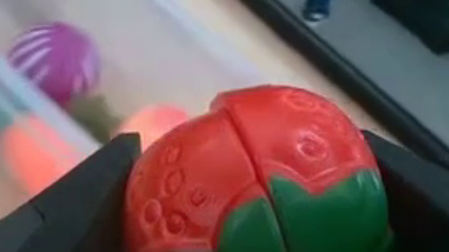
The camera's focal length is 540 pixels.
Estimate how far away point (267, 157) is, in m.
0.077
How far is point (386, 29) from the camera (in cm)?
269.8
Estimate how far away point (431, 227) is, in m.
0.075
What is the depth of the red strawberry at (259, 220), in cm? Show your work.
True size ≈ 3.9 cm
Edges: (124, 220), (388, 220)
Size in pixels = 388 - 124 = 264 px
Distance = focal length · true size / size in pixels = 540 · 3.9 / 264 = 8.0 cm
